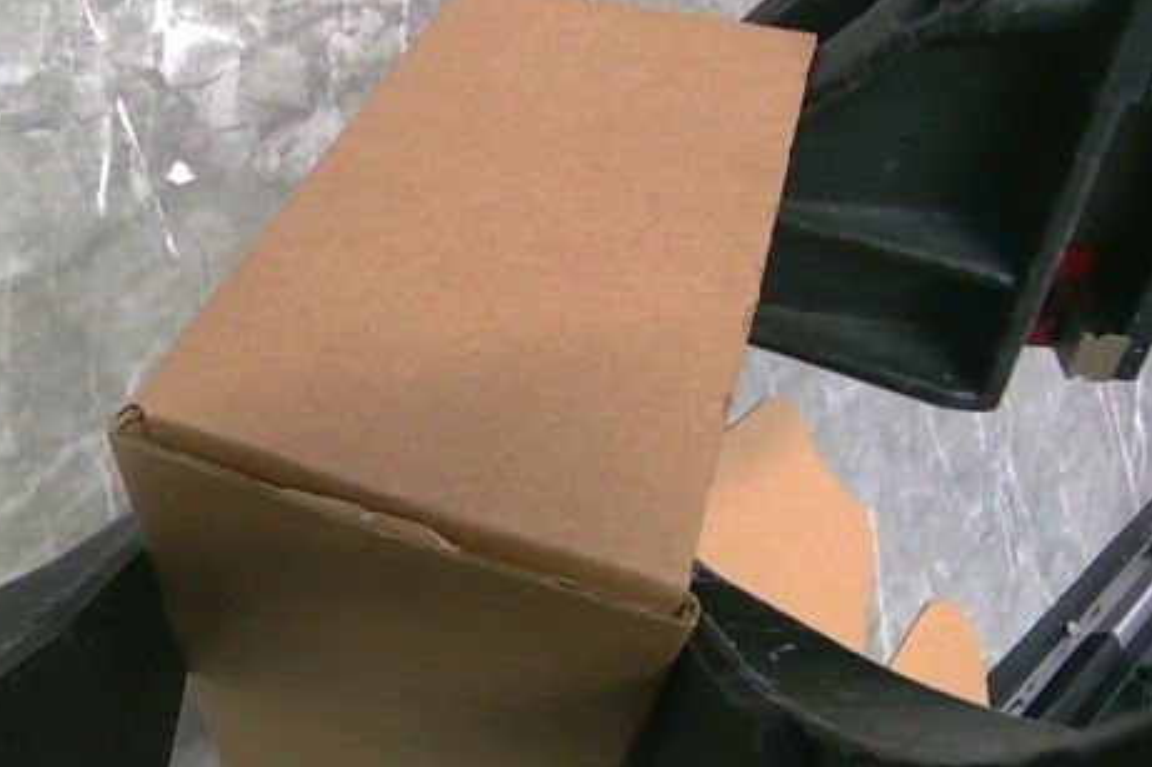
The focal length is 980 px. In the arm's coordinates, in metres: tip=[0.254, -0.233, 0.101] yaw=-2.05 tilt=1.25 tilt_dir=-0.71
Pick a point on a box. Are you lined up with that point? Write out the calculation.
Box: at (491, 368)
Where the gripper would land if lowered vertically: (397, 514)
Gap right in the picture ≈ -0.019 m (measured parallel to the ground, though from here the point appears right of the landing spot)
Gap up in the picture ≈ 0.007 m
Picture right, in the arm's axes = (cos(yaw), sin(yaw)) = (cos(-2.05), sin(-2.05)) = (-0.461, -0.887)
Picture up, in the arm's axes = (-sin(yaw), cos(yaw)) = (0.887, -0.461)
Move = gap right × picture right + gap up × picture up = -0.019 × (-0.461, -0.887) + 0.007 × (0.887, -0.461) = (0.015, 0.014) m
New position = tip + move = (0.254, -0.233) + (0.015, 0.014) = (0.269, -0.219) m
Length of the move = √(0.015² + 0.014²) = 0.021 m
Lined up (within 0.02 m)? 0.021 ≥ 0.02, so no
